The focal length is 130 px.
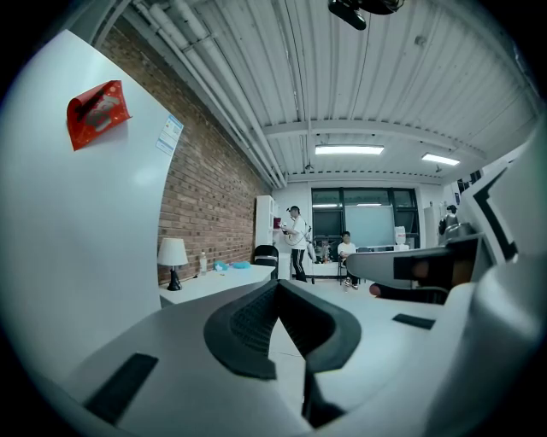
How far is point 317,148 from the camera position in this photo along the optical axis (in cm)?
185.2

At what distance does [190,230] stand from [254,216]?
1458mm

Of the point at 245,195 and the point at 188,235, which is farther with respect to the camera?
the point at 245,195

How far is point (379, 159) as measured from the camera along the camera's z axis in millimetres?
2413

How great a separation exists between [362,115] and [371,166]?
1805mm

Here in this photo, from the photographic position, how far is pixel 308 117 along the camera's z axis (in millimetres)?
1453

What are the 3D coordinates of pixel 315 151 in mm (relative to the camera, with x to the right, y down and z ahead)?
(673, -1060, 1919)

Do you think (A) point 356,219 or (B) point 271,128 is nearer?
(B) point 271,128

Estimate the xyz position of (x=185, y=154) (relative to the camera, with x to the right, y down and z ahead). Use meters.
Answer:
(-0.783, -0.547, 0.949)

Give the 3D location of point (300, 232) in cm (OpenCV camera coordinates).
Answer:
(50.0, 31.2, 244.1)

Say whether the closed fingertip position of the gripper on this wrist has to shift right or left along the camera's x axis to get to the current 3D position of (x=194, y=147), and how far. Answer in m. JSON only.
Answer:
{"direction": "left", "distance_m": 0.775}

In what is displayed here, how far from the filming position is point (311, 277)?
9.881 ft

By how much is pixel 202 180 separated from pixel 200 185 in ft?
0.196

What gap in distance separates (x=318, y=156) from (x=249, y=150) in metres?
1.605

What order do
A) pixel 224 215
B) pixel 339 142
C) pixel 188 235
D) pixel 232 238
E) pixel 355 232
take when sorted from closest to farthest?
pixel 188 235 < pixel 224 215 < pixel 232 238 < pixel 339 142 < pixel 355 232

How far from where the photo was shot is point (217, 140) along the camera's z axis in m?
1.357

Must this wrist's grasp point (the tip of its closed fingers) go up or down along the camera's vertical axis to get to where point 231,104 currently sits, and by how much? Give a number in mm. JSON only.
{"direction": "up", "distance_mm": 1255}

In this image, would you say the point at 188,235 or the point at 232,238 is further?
the point at 232,238

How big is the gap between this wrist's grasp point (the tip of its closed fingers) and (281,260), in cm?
217.5

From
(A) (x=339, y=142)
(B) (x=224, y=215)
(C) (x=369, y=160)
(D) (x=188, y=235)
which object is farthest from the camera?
(C) (x=369, y=160)

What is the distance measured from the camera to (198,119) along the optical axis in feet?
3.351

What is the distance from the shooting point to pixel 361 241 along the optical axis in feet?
10.353

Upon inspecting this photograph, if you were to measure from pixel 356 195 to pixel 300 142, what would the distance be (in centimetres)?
238.7

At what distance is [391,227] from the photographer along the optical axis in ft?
9.898

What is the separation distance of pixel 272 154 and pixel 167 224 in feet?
6.149

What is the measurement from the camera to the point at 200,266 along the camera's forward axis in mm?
1075

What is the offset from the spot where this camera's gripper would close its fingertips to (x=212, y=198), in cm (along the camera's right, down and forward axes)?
(-68.8, -25.1, 122.0)
